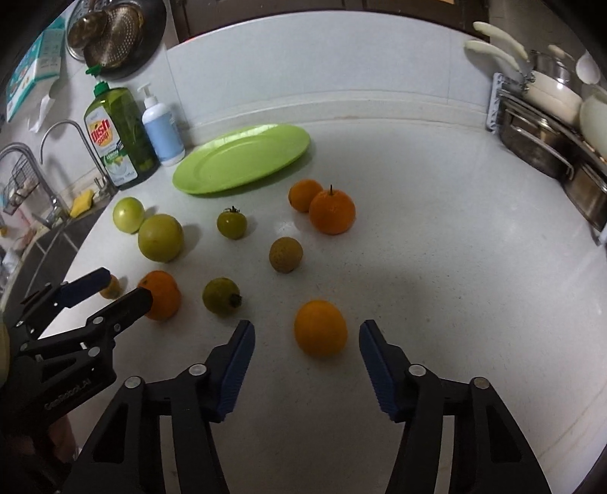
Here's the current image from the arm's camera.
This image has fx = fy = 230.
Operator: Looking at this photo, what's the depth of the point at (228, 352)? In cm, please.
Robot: 8 cm.
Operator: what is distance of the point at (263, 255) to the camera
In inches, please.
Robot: 8 in.
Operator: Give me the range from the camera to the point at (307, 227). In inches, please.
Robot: 9 in.
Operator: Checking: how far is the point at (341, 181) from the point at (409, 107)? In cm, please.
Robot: 32 cm.
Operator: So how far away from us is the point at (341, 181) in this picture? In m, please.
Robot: 0.27 m.
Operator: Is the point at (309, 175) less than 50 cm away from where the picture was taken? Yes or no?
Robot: Yes.
